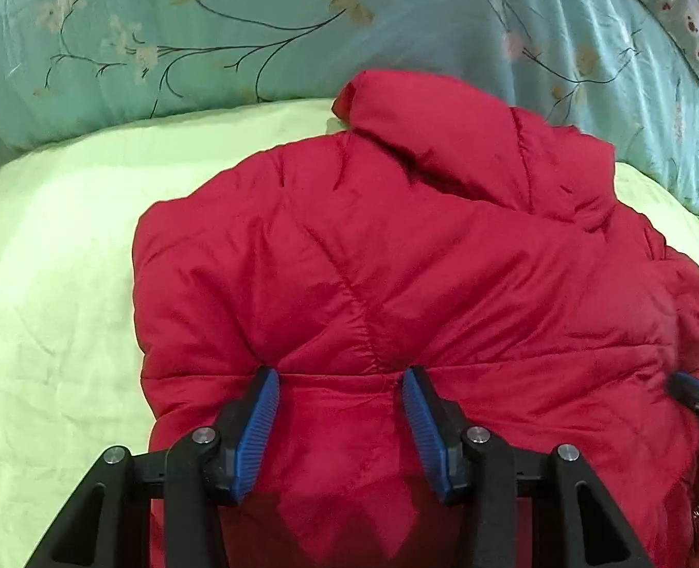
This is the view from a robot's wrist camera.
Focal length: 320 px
> dist the teal floral quilt at (x=251, y=33) to the spot at pixel (x=120, y=153)?
14.8 cm
> Can you see whether the teal floral quilt at (x=251, y=33) or the red puffer jacket at (x=381, y=276) is farther from the camera?
the teal floral quilt
> For the log: distance between the spot at pixel (x=537, y=419) and the red puffer jacket at (x=381, y=276)?
9.3 cm
> which is deeper the spot at pixel (x=120, y=153) or the spot at pixel (x=438, y=240)
the spot at pixel (x=120, y=153)
> Is the spot at pixel (x=112, y=276) less than 30 cm out from the lens?
yes
> From where this photo was taken, how far away is the spot at pixel (x=446, y=365)?
12.6 cm
> Which is further into the scene, the spot at pixel (x=456, y=475) or the spot at pixel (x=335, y=458)?
the spot at pixel (x=335, y=458)
